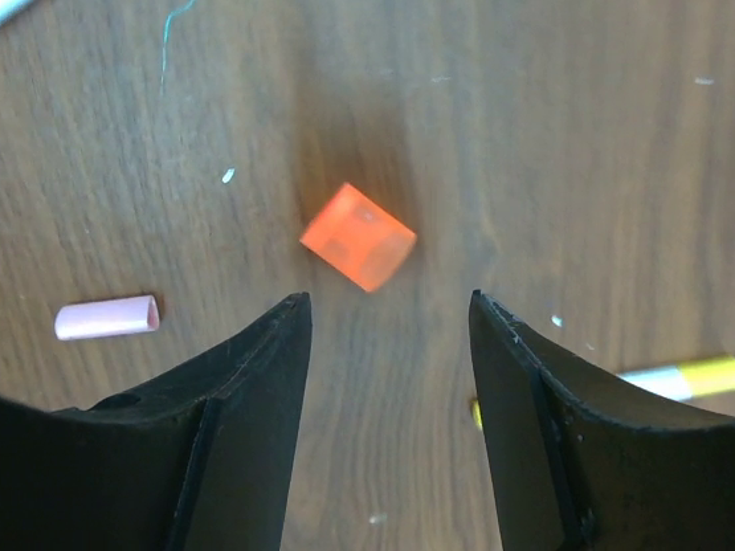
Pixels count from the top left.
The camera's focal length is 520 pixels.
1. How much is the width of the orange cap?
My estimate is 3.2 cm.
